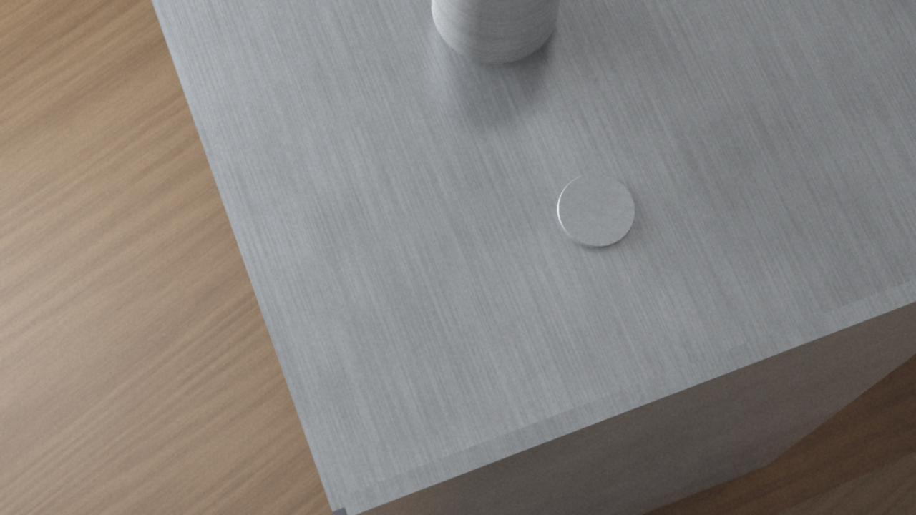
Of the coin located at x=596, y=210 and the point at x=124, y=512, nearest the camera position is the coin located at x=596, y=210.
Of the point at x=713, y=331 and the point at x=703, y=470, nearest the camera position is the point at x=713, y=331.
The photo places the point at x=725, y=276 at a depth of 0.390m.
